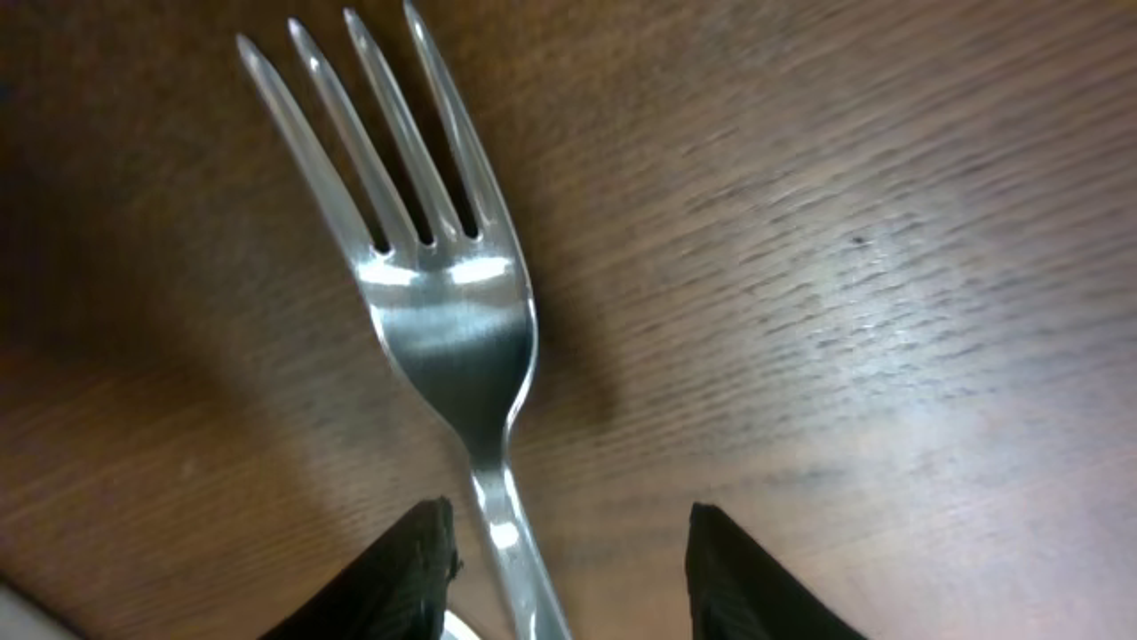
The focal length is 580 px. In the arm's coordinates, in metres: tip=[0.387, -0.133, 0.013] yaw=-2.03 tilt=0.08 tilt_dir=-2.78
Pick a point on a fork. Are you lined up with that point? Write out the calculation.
Fork: pixel (445, 283)
Where the gripper would land: (556, 439)
Gap right in the picture ~ -0.018 m
Gap up in the picture ~ 0.037 m
Picture right, in the arm's axes = (cos(yaw), sin(yaw)) = (cos(-2.03), sin(-2.03)) = (-0.443, -0.896)
Picture up, in the arm's axes = (-sin(yaw), cos(yaw)) = (0.896, -0.443)
Move = gap right * picture right + gap up * picture up = -0.018 * (-0.443, -0.896) + 0.037 * (0.896, -0.443) = (0.041, 0.000) m
Goal = tip + move = (0.387, -0.133) + (0.041, 0.000) = (0.428, -0.133) m
Distance to move = sqrt(0.041**2 + 0.000**2) = 0.041 m
Lined up (within 0.02 m)? 0.041 >= 0.02, so no
